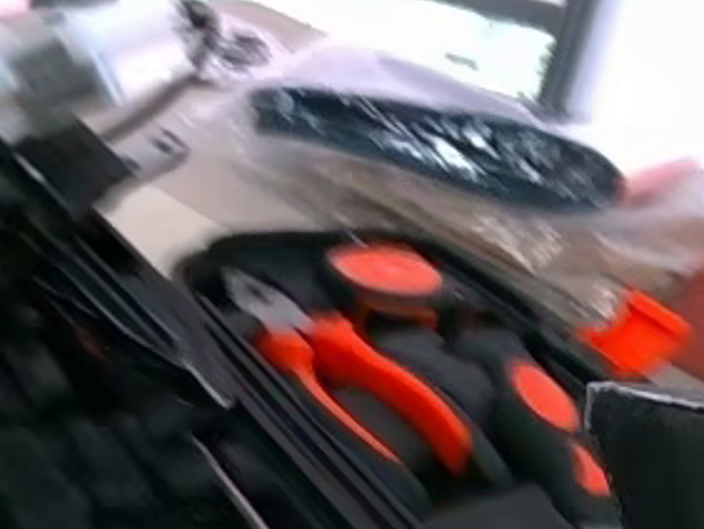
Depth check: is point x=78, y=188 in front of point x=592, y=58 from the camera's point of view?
Yes
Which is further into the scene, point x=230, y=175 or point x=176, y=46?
Point x=230, y=175
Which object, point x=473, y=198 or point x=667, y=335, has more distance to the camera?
Point x=473, y=198
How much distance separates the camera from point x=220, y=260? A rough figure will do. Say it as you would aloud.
Seventeen inches
